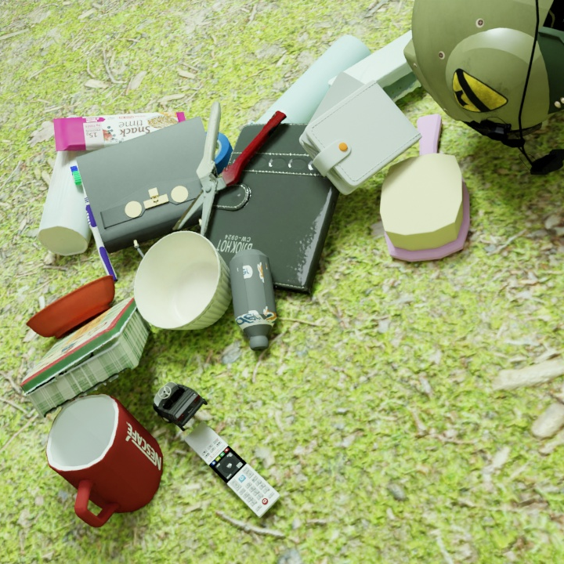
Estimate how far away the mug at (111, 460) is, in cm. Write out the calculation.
Edges: (73, 400), (135, 510)
Actual size across the line of sight ≈ 12.5 cm
Apparent size = sqrt((135 - 73)^2 + (510 - 400)^2) = 126 px
Focal length ≈ 720 px
Distance from the camera = focal length * actual size / apparent size = 720 * 12.5 / 126 = 71.4 cm
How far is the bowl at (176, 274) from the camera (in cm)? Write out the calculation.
Edges: (182, 230), (182, 330)
Actual size across the line of sight ≈ 11.5 cm
Apparent size = 330 - 230 = 100 px
Distance from the camera = focal length * actual size / apparent size = 720 * 11.5 / 100 = 82.8 cm
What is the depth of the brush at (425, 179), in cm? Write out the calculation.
Edges: (420, 117), (444, 257)
Actual size across the line of sight ≈ 16.1 cm
Apparent size = sqrt((444 - 420)^2 + (257 - 117)^2) = 142 px
Distance from the camera = focal length * actual size / apparent size = 720 * 16.1 / 142 = 81.6 cm
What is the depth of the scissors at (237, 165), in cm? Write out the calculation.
Edges: (284, 112), (200, 232)
Actual size across the line of sight ≈ 18.4 cm
Apparent size = sqrt((284 - 200)^2 + (232 - 112)^2) = 146 px
Distance from the camera = focal length * actual size / apparent size = 720 * 18.4 / 146 = 90.7 cm
